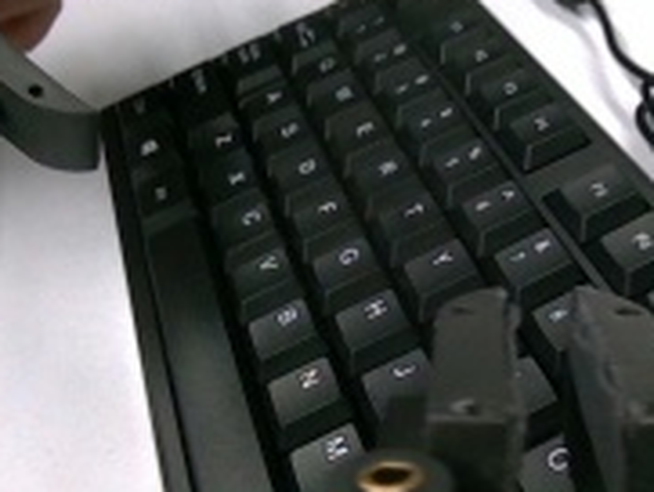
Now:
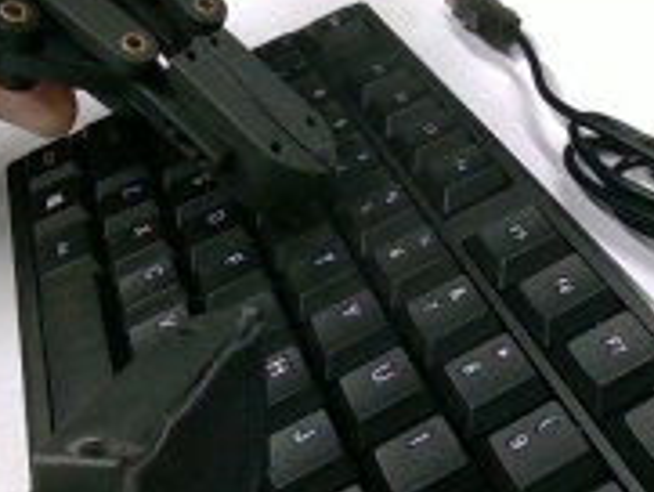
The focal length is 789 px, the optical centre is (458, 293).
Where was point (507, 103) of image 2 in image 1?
[580, 63]
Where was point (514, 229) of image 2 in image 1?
[595, 187]
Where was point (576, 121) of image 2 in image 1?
[648, 81]
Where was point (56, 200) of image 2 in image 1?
[151, 147]
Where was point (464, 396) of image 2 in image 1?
[551, 340]
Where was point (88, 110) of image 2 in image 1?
[176, 59]
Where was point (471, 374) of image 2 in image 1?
[558, 320]
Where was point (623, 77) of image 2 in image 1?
out of view
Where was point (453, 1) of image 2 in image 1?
out of view
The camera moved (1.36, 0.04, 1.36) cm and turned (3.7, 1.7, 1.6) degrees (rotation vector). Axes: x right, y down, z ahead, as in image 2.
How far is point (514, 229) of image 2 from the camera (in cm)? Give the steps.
In image 1: (595, 187)
Lens distortion: small
Without the rotation = (595, 187) rotated by (-3.7, -1.7, -1.6) degrees = (568, 235)
Disparity in x = 568 - 514 = 54 px
Pixels from centre = 568 - 458 = 110 px
Depth = (focal length × move right - pixels from centre × move ahead) / disparity = (789 × 1.36 - 110 × 1.36) / 54 = (1073.04 - 149.6) / 54 = 923.44 / 54 = 17.1 cm
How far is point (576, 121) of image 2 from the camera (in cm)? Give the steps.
In image 1: (648, 81)
Lens distortion: small
Without the rotation = (648, 81) rotated by (-3.7, -1.7, -1.6) degrees = (616, 131)
Disparity in x = 616 - 576 = 40 px
Pixels from centre = 616 - 458 = 158 px
Depth = (focal length × move right - pixels from centre × move ahead) / disparity = (789 × 1.36 - 158 × 1.36) / 40 = (1073.04 - 214.88) / 40 = 858.16 / 40 = 21.5 cm
